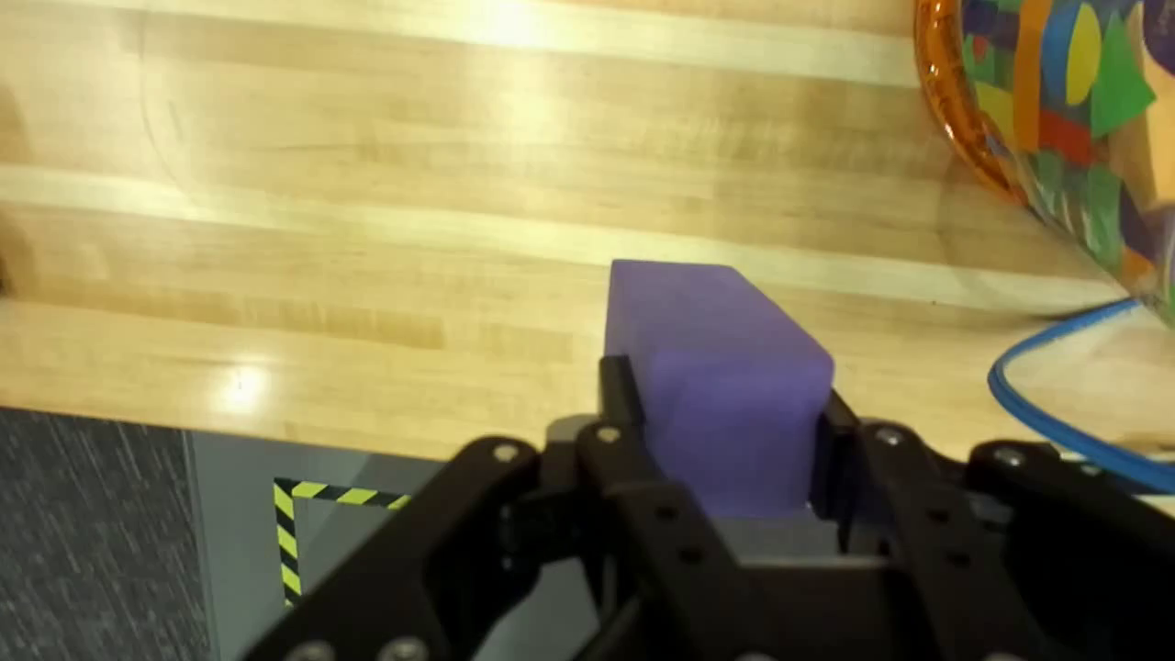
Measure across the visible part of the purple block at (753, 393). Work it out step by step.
Actual size ≈ 4.0 cm
Opposite edges: (636, 385), (828, 399)
Size in pixels = √((828 − 636)² + (399 − 385)²) = 193 px
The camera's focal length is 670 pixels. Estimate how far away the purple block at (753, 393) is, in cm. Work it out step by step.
Depth = focal length × actual size / size in pixels = 670 × 4.0 / 193 = 13.9 cm
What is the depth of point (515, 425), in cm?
52.1
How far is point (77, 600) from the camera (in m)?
2.170
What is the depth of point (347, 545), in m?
1.965
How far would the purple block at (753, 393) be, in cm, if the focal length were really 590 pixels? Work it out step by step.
Depth = focal length × actual size / size in pixels = 590 × 4.0 / 193 = 12.2 cm
